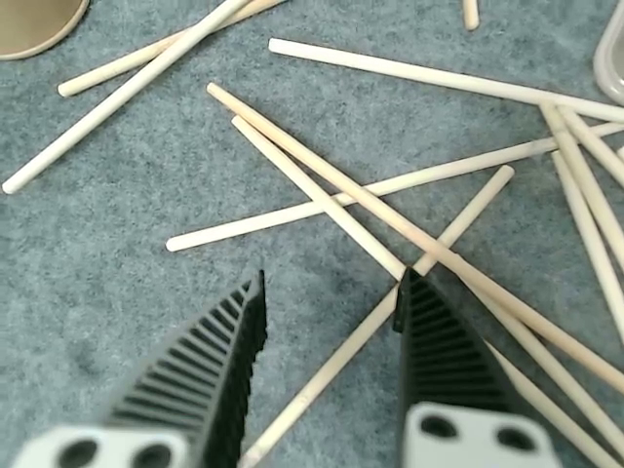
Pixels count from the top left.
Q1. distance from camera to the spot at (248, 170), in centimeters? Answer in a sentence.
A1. From the lens, the spot at (248, 170) is about 17.3cm away.

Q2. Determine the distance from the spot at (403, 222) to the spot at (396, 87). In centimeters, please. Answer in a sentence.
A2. The segment joining the spot at (403, 222) and the spot at (396, 87) has a length of 5.8cm.

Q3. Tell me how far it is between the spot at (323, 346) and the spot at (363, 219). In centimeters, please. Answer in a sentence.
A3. Taking depth into account, the spot at (323, 346) and the spot at (363, 219) are 4.8cm apart.

